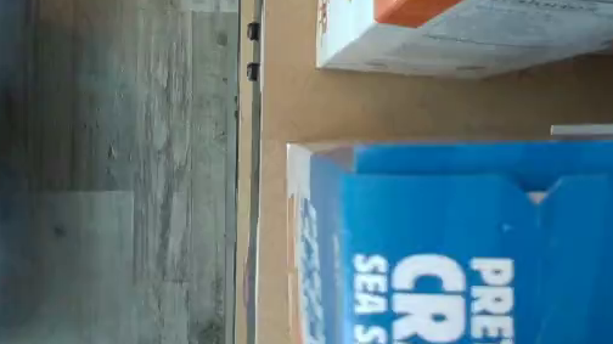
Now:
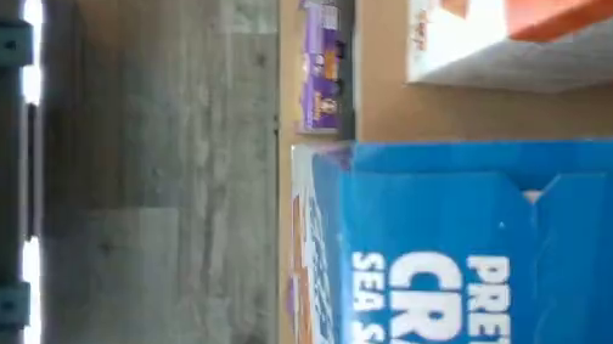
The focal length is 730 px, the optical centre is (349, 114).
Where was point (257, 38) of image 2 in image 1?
[218, 16]
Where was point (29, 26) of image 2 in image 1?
out of view
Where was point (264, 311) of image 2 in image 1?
[223, 297]
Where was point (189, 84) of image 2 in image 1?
[146, 64]
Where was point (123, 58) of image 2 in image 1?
[78, 37]
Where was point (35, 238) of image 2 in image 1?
out of view
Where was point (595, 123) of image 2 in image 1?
[518, 113]
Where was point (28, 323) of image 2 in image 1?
out of view
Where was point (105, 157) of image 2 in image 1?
[58, 138]
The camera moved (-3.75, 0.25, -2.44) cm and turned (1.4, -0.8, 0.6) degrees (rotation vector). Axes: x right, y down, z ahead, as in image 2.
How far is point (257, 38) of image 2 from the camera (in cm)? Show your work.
In image 1: (218, 16)
Lens distortion: small
With the camera's turn undone = (218, 16) rotated by (-1.4, 0.8, -0.6) degrees = (228, 36)
Parallax in x = 228 - 257 = -29 px
Pixels from centre = 228 - 349 = -121 px
Depth = (focal length * move right - pixels from centre * move ahead) / parallax = (730 * (-3.75) - (-121) * (-2.44)) / (-29) = (-2737.5 - 295.24) / (-29) = -3032.74 / (-29) = 104.6 cm
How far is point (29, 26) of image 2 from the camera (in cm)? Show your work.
In image 1: out of view, so can't triangulate
Depth by eye ≈ 67.7 cm
